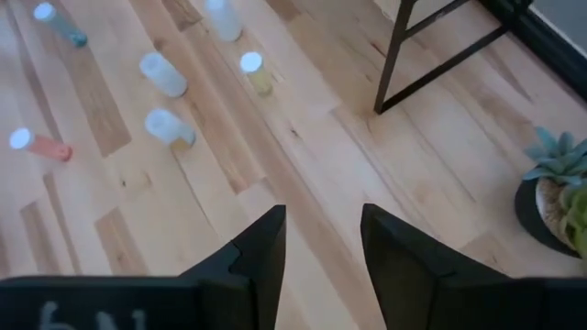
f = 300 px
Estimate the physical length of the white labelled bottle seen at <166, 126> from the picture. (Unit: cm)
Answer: 6.5 cm
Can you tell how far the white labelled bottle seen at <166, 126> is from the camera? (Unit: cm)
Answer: 33.7 cm
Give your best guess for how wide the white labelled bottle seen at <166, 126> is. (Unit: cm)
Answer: 3.3 cm
